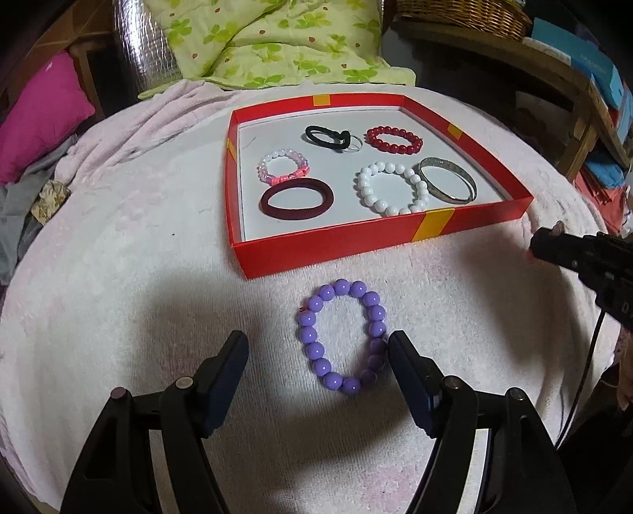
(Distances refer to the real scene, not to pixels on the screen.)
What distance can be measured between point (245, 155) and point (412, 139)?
18.8 cm

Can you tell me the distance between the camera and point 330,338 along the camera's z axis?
0.127 m

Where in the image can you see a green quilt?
(276, 43)

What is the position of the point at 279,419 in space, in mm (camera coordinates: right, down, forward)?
(-18, 74, 104)

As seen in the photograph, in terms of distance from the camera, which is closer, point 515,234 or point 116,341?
point 116,341

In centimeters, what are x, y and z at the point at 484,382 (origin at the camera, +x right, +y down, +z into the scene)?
(9.8, 6.5, 10.6)

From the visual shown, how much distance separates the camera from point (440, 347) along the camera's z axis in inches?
4.73

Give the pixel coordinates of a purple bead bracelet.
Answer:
[342,336]

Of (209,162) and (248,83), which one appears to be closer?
(209,162)

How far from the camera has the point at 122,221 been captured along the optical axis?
0.192m

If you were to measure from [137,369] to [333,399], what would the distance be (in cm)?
12.3

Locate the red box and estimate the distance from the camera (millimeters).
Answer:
[356, 245], 145 millimeters

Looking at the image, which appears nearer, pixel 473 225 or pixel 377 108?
pixel 473 225

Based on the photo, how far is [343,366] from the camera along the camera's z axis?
4.66 inches

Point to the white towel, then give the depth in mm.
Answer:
[138, 308], 139 mm

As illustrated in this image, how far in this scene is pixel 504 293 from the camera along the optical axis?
0.135 meters

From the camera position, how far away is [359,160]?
8.31 inches

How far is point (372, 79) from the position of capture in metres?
0.484

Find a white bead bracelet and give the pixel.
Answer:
(391, 188)

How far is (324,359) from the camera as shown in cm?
11.9

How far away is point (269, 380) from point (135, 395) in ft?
0.298

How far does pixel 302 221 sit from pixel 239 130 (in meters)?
0.206
